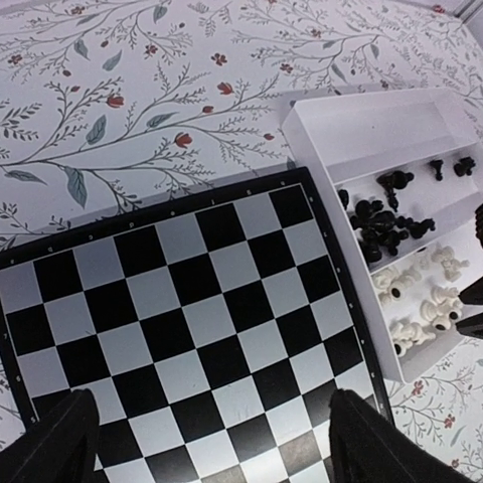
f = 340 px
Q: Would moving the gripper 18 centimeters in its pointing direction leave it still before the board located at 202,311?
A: No.
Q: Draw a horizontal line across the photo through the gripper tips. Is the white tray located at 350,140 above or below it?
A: Above.
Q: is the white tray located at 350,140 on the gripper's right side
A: Yes.
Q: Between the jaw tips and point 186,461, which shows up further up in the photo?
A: The jaw tips.
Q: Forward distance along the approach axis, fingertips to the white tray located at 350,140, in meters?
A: About 0.270 meters.
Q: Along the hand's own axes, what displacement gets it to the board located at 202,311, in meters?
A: Left by 0.008 meters, down by 0.065 meters and forward by 0.133 meters.
